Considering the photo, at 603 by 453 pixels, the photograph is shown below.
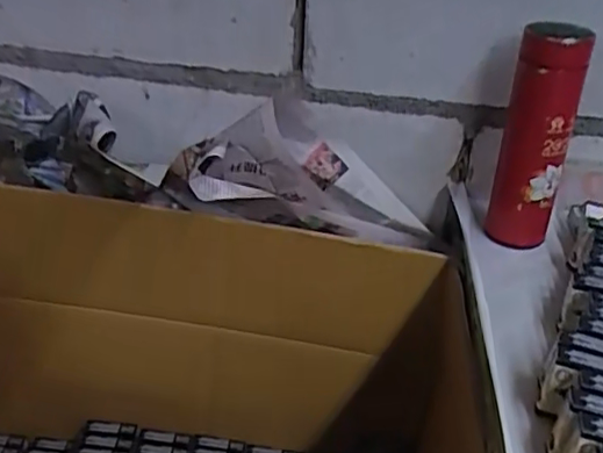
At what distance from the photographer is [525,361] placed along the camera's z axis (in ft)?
1.812

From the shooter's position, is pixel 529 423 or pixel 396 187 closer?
pixel 529 423

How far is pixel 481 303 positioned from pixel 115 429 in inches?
21.34

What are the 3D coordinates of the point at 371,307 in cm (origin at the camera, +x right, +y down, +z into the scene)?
(8.1, 9.4, 76.2)

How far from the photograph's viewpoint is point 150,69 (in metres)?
0.731

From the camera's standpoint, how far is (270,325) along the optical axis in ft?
2.592

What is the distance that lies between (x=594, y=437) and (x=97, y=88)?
0.621 m

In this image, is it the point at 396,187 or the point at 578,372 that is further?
the point at 396,187

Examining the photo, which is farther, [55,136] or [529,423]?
[55,136]

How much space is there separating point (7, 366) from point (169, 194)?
1.073 ft

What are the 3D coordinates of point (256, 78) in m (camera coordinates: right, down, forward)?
(-0.053, -0.174, 0.763)

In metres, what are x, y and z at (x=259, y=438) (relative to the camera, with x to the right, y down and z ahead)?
(-0.057, 0.286, 0.890)

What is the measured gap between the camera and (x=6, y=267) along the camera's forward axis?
2.507 feet

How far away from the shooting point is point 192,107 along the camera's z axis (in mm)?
727

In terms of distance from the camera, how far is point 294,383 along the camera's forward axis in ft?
2.763

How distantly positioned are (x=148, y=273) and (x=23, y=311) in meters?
0.176

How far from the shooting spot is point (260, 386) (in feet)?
2.786

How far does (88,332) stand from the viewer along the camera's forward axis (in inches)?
32.16

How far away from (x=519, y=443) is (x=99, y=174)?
0.529 m

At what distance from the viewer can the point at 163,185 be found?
2.447 feet

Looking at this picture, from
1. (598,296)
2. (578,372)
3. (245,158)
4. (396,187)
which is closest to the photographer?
(578,372)

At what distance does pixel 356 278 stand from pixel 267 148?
0.177 metres

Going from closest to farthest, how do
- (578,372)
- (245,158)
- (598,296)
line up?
(578,372)
(598,296)
(245,158)
